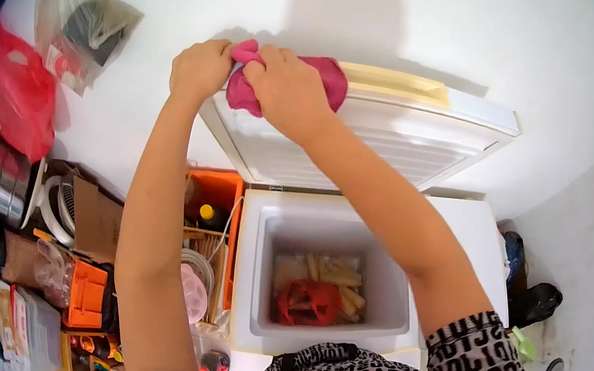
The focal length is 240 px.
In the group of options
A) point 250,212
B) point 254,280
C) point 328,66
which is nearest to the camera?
point 328,66

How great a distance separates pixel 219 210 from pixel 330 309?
58.9cm

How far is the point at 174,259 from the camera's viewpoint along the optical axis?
0.24 m

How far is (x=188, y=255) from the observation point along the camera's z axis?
57.1 centimetres

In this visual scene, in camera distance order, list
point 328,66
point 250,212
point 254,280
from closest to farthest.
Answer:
1. point 328,66
2. point 254,280
3. point 250,212

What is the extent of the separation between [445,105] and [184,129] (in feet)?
1.16

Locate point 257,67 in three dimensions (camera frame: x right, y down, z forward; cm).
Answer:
(-4.8, -13.5, 25.4)

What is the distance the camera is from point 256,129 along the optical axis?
399mm

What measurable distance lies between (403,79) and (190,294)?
0.64 meters

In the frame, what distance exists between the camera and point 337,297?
97.5 centimetres

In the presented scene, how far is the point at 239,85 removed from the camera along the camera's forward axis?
0.889ft

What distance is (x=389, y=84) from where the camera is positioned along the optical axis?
31.2 cm

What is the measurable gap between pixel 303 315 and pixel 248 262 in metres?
0.35

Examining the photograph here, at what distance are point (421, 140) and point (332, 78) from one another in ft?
0.63

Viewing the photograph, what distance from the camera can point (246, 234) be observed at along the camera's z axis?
2.422 feet

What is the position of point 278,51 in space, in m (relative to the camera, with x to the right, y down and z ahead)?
(-0.025, -0.161, 0.261)

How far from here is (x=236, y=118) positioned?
1.231ft

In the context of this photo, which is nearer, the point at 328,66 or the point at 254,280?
the point at 328,66

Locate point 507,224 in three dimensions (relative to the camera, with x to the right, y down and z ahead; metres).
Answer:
(1.251, 0.227, 1.036)

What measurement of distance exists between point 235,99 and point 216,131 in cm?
16.7

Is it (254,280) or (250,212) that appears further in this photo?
(250,212)

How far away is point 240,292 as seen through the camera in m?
0.65
